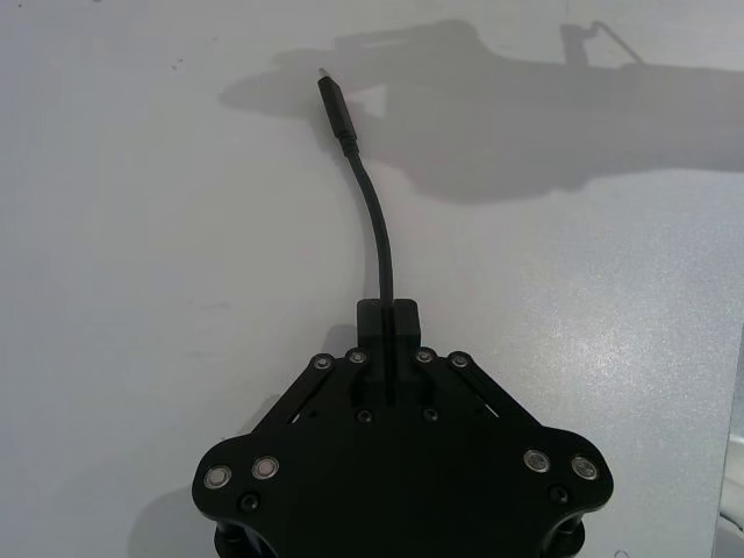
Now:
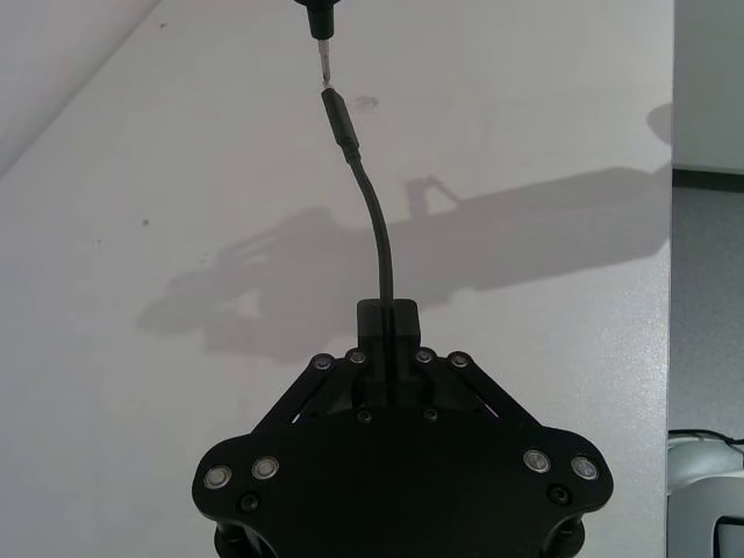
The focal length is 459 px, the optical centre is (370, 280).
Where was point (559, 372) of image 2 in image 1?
[627, 298]
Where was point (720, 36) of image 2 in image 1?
out of view
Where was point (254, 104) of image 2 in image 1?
out of view
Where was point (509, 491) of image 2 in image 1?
on the gripper
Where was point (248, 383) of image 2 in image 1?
[234, 233]
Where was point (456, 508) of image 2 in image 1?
on the gripper
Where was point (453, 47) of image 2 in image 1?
out of view
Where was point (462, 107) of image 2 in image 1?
out of view
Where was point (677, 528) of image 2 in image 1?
hidden
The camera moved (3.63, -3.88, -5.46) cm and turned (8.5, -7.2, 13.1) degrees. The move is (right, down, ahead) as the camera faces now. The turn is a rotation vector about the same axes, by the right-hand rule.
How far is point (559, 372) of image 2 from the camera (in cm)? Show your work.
Match in image 1: (627, 298)
Lens distortion: small
Without the rotation = (627, 298) rotated by (-8.5, 7.2, -13.1) degrees = (716, 299)
Disparity in x = 716 - 559 = 157 px
Pixels from centre = 716 - 370 = 346 px
Depth = (focal length * move right - pixels from centre * move ahead) / disparity = (459 * 3.63 - 346 * (-5.46)) / 157 = (1666.17 - (-1889.16)) / 157 = 3555.33 / 157 = 22.6 cm
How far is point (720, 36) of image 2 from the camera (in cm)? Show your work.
Match in image 1: out of view, so can't triangulate
Depth ≈ 71.8 cm
